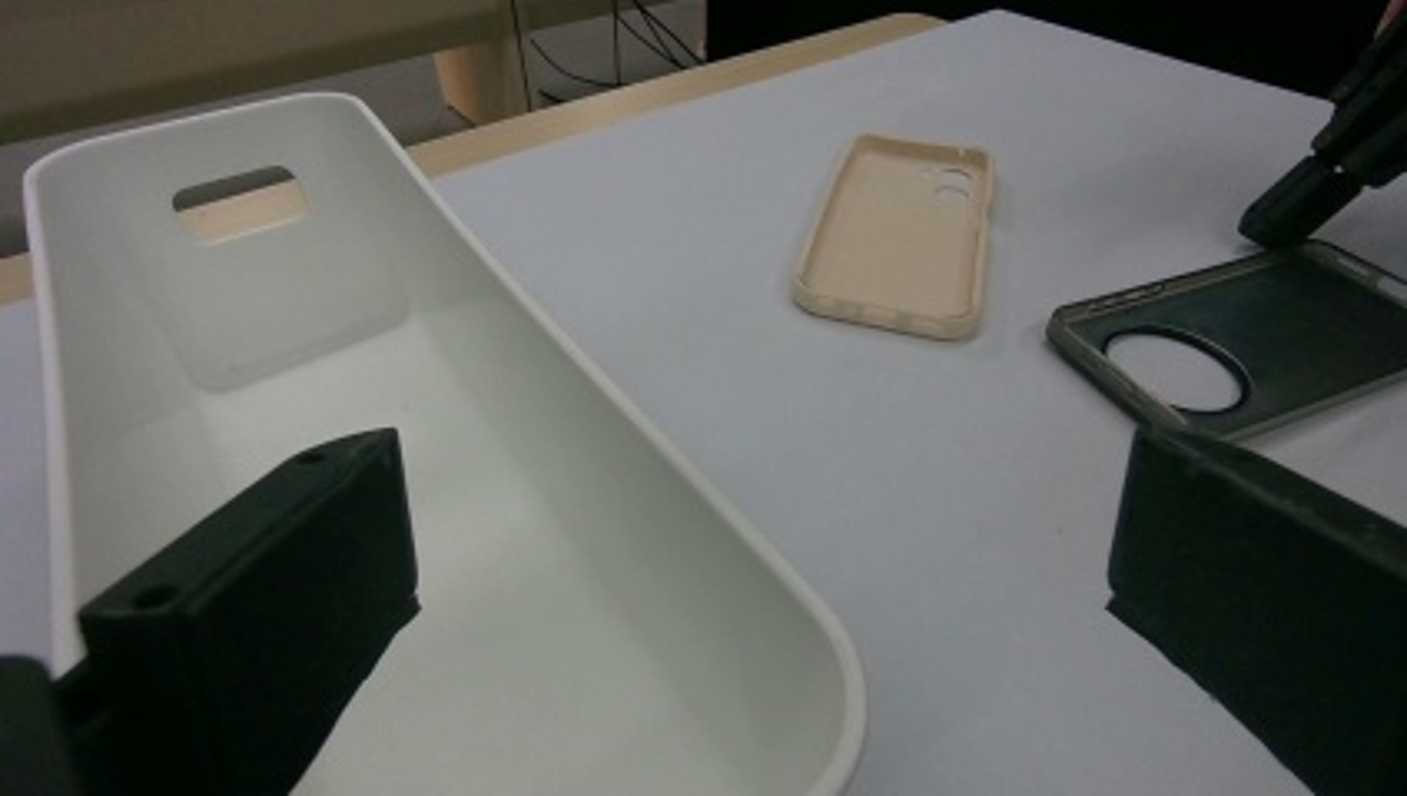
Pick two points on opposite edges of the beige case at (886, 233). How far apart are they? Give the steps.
Actual size ≈ 8.1 cm
Endpoints: (818, 225), (982, 246)
Size in the image = sqrt((982 - 818)^2 + (246 - 225)^2) = 165 px
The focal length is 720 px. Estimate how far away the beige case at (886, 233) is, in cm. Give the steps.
Depth = focal length * actual size / size in the image = 720 * 8.1 / 165 = 35.3 cm
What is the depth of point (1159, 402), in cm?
27.4
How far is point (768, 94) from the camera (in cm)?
49.8
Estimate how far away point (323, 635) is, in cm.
7.0
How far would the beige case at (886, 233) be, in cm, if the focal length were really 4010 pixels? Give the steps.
Depth = focal length * actual size / size in the image = 4010 * 8.1 / 165 = 196.9 cm
